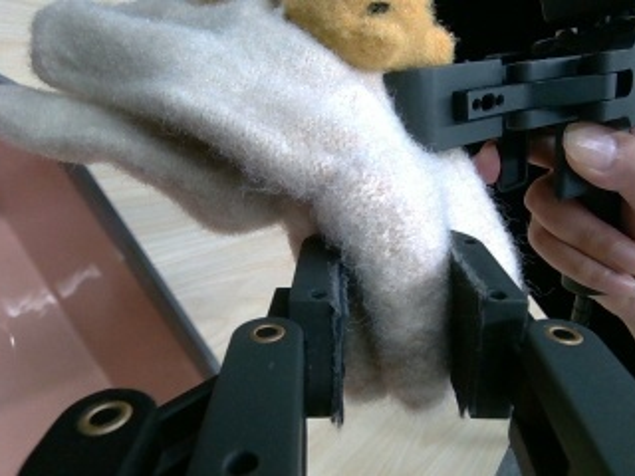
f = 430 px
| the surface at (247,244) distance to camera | 361 millimetres |
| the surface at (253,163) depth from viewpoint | 89 millimetres |
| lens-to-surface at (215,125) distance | 86 millimetres |
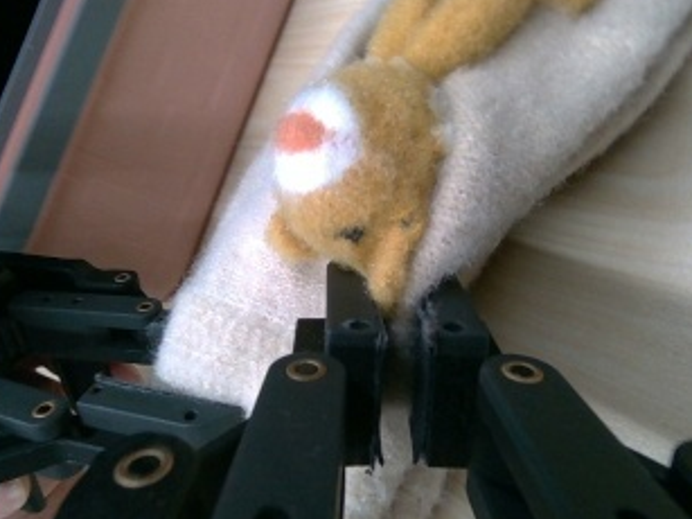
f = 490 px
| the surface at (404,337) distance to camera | 89 millimetres |
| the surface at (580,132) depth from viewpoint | 90 millimetres |
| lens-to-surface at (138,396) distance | 119 millimetres |
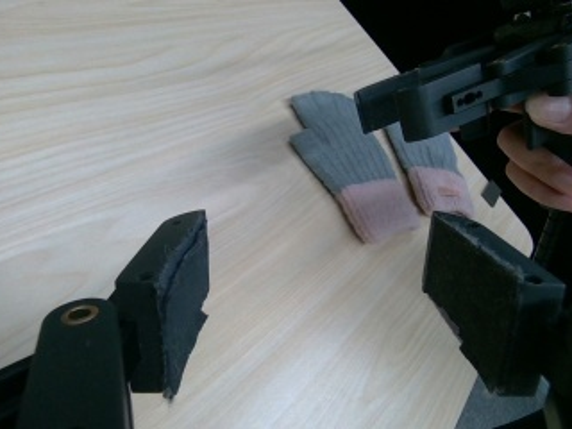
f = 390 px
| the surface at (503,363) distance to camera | 72 millimetres |
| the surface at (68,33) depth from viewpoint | 276 millimetres |
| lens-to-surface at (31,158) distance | 223 millimetres |
